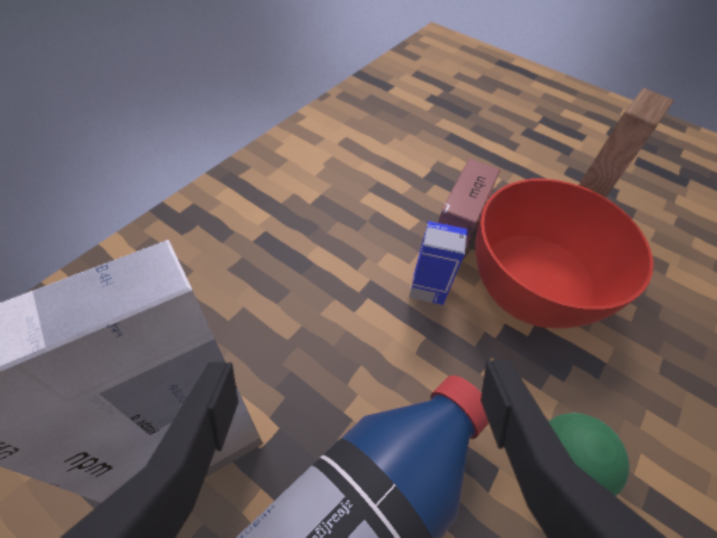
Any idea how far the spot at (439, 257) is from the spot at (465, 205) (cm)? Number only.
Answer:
5
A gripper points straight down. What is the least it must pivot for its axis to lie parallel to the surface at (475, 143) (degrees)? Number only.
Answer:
90
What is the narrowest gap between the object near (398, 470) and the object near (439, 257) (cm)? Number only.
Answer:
6
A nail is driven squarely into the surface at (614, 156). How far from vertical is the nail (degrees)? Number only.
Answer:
90
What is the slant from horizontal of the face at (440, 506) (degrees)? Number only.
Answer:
45
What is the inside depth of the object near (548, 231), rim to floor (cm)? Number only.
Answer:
5
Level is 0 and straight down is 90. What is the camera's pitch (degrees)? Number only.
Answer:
54
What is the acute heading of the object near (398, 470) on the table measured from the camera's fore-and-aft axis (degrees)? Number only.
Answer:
42
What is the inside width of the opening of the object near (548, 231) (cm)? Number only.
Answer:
10
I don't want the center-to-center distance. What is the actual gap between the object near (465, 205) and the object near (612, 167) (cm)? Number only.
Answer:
6
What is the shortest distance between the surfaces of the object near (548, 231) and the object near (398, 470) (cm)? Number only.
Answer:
7
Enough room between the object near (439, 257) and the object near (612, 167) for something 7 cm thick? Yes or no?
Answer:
yes
